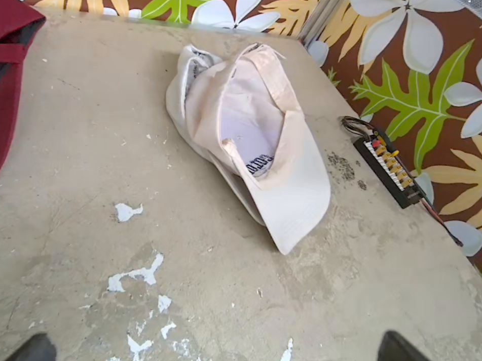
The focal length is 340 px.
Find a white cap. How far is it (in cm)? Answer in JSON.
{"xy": [221, 95], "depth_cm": 38.9}
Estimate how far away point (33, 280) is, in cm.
29.3
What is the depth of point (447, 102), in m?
0.652
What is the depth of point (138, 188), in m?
0.390
